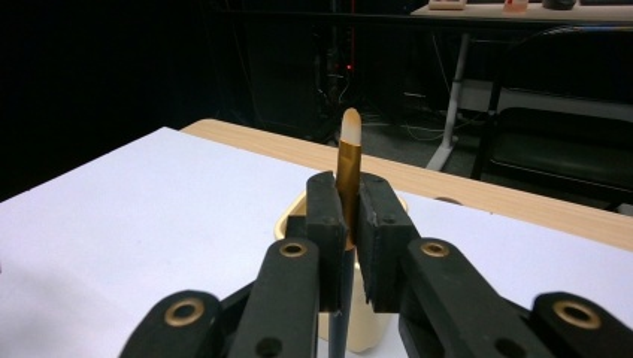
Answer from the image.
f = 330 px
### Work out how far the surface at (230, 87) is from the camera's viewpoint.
~156.9 cm

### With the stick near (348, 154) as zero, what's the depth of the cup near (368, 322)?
~12.9 cm

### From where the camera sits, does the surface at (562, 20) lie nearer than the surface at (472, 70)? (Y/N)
Y

